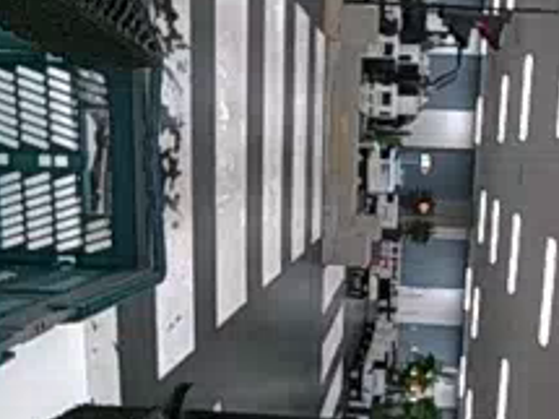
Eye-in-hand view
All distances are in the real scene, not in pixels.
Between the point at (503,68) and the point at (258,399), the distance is 853 centimeters.
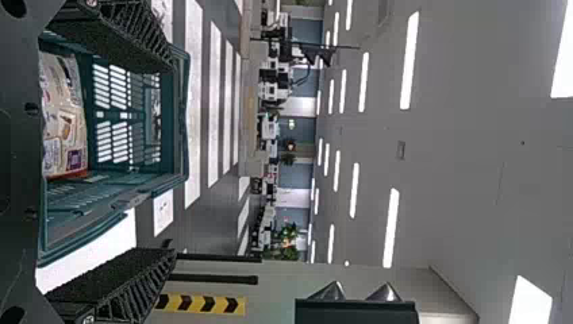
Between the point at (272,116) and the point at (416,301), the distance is 758 centimeters.
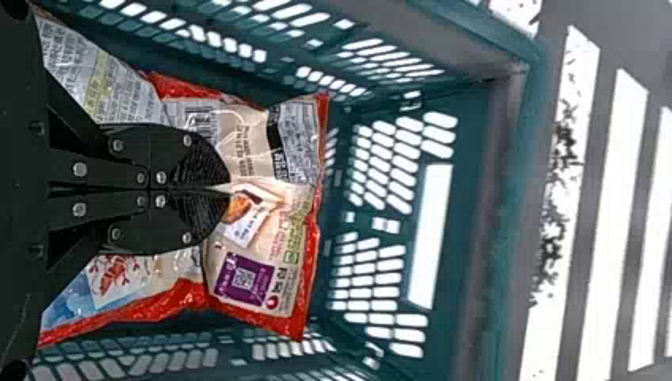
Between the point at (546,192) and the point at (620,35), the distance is 137 centimeters.
